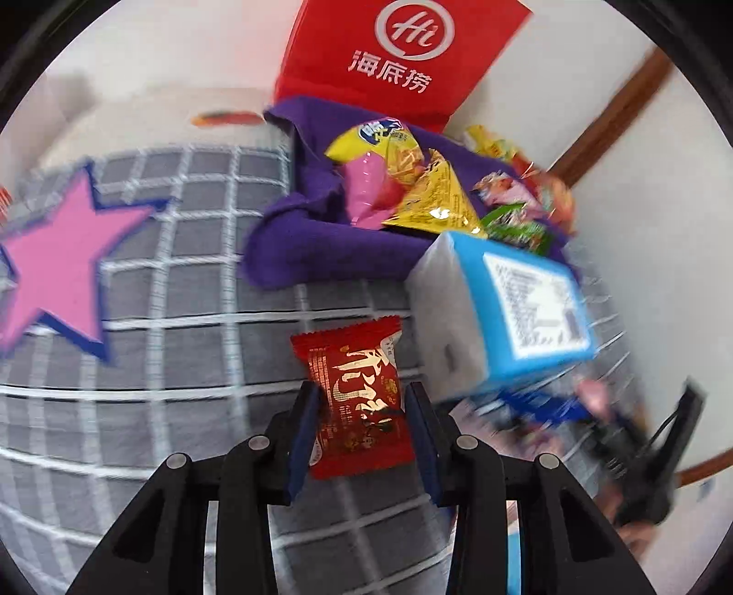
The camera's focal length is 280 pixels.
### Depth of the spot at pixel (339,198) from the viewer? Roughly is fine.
170 mm

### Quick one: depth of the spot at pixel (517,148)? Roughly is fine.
389 mm

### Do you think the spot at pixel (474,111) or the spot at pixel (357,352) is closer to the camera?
the spot at pixel (357,352)

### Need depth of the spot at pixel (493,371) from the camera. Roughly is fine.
118 mm

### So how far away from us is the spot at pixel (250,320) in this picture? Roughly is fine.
140 mm

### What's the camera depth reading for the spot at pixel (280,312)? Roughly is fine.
149 mm

